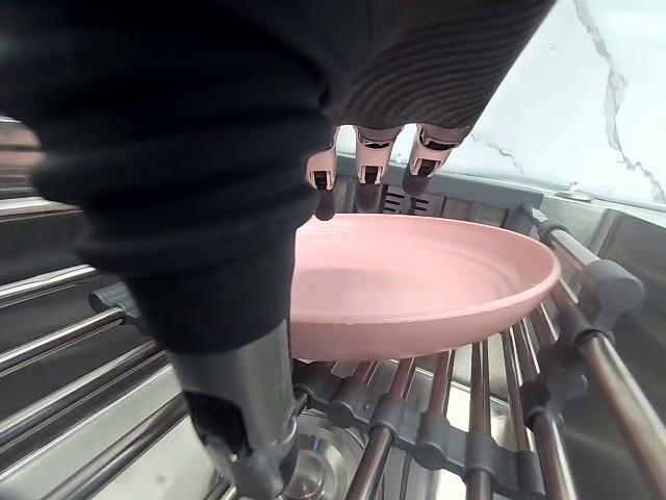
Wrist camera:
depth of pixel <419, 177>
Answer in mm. About 152 millimeters.
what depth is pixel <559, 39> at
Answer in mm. About 354 millimeters from the camera.
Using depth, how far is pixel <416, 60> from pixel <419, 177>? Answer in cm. 8.8 centimeters or so.
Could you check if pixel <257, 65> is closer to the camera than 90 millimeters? yep
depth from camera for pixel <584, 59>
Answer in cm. Around 35.0 centimeters.
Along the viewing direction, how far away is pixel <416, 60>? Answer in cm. That's 6.8 centimeters.
